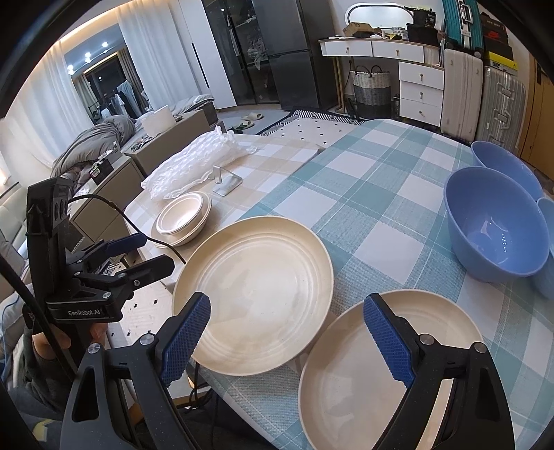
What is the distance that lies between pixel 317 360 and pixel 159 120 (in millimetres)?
1127

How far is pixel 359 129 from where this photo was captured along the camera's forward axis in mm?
458

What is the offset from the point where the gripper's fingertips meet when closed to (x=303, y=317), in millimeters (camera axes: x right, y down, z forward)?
(14, 39, 66)

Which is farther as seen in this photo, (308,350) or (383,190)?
(383,190)

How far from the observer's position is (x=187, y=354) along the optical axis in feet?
0.248

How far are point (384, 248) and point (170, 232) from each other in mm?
408

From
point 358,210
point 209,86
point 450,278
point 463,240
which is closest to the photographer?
point 463,240

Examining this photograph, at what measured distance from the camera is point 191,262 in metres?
0.271

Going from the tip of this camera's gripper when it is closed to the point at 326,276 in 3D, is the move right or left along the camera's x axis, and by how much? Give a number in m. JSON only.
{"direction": "right", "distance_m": 0.037}

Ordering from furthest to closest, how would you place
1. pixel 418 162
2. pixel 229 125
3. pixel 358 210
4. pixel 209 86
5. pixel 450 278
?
pixel 209 86 → pixel 229 125 → pixel 418 162 → pixel 358 210 → pixel 450 278

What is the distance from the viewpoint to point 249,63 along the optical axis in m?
1.632

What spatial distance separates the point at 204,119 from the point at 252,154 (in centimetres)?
56.9

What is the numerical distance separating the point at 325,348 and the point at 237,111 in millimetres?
2759

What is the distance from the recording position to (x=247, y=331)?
0.691 ft

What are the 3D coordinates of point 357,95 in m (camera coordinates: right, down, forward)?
(0.564, -1.154, 1.346)

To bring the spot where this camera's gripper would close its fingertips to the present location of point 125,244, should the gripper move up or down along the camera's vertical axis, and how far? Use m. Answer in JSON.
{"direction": "up", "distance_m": 0.030}

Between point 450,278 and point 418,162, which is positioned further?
point 418,162

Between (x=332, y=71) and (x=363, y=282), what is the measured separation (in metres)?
1.952

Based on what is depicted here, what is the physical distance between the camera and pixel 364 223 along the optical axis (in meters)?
0.277

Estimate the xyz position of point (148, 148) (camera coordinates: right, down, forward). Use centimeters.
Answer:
(-65.2, -42.7, 77.5)

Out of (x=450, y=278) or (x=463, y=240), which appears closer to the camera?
(x=463, y=240)

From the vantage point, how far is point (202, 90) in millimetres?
2183

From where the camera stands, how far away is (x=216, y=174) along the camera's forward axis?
528mm

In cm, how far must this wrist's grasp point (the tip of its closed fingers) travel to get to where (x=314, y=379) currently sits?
10.0

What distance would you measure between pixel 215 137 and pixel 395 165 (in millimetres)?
532

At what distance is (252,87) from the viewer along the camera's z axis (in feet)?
6.230

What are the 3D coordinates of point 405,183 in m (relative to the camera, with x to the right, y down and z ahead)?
(0.199, -0.094, 0.309)
